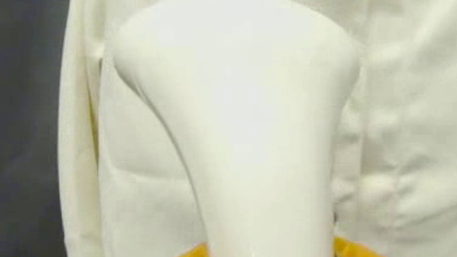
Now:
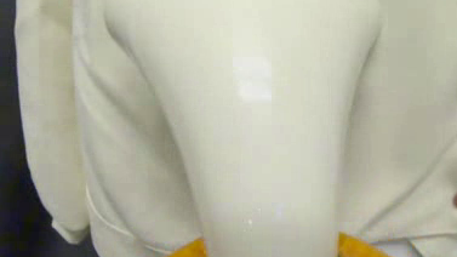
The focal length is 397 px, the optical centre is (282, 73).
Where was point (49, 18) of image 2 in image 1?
[92, 242]
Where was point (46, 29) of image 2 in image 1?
[91, 248]
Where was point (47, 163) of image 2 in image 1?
out of view
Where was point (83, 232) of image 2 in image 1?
out of view
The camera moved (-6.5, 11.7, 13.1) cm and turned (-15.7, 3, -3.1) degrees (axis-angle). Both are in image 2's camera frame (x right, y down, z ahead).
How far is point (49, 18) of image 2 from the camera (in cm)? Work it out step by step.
In image 1: (92, 242)
Lens distortion: too large to triangulate
Estimated depth ≈ 19.7 cm
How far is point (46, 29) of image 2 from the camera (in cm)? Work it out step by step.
In image 1: (91, 248)
Lens distortion: too large to triangulate
Estimated depth ≈ 19.9 cm
